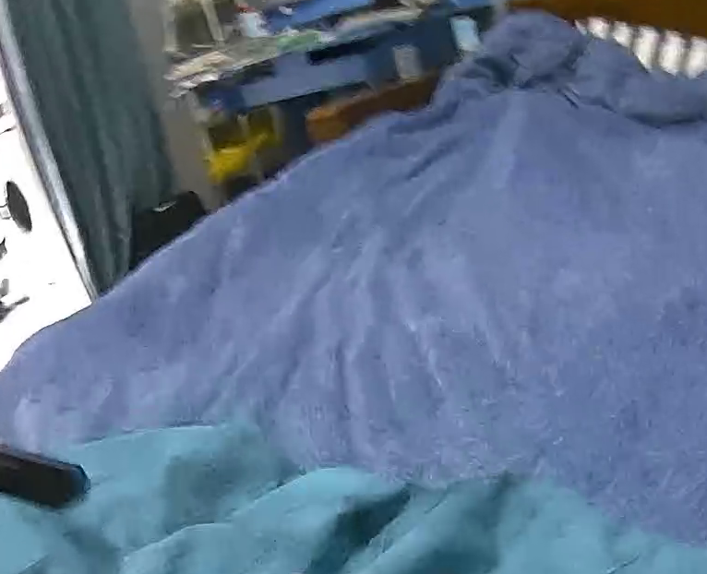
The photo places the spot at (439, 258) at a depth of 0.94 m.
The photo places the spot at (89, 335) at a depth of 0.96 m.
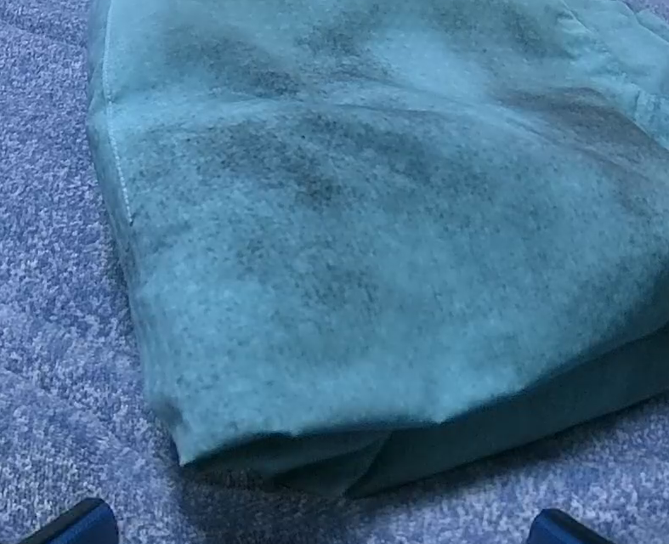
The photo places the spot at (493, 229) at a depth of 0.15 m.
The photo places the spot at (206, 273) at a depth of 0.13 m.
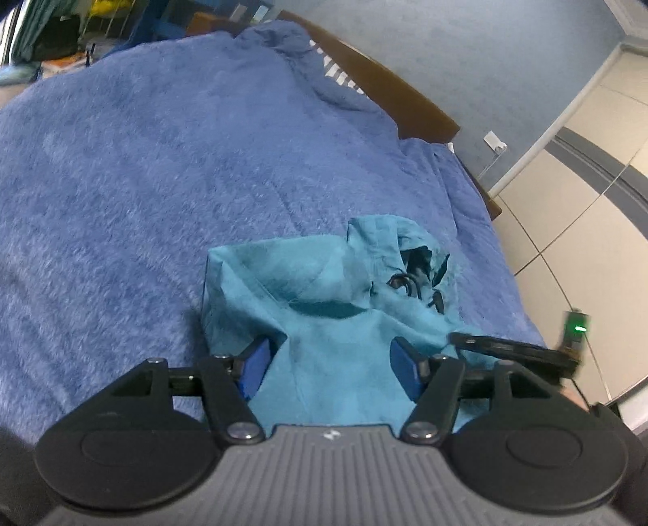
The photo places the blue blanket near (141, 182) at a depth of 0.37 m.
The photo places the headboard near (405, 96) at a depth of 1.87 m.
